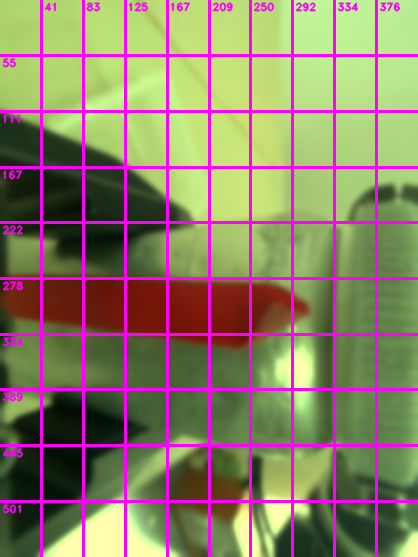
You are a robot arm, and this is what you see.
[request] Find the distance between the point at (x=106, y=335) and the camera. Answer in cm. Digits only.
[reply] 6.3
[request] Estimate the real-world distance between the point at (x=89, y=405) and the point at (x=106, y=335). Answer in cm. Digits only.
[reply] 1.8
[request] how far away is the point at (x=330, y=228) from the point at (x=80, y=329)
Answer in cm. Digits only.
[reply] 5.1
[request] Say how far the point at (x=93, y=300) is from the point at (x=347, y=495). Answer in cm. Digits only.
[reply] 5.7
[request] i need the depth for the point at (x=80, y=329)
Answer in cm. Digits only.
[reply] 6.6
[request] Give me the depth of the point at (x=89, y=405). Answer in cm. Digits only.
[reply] 7.0
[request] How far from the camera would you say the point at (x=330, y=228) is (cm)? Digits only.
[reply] 6.3
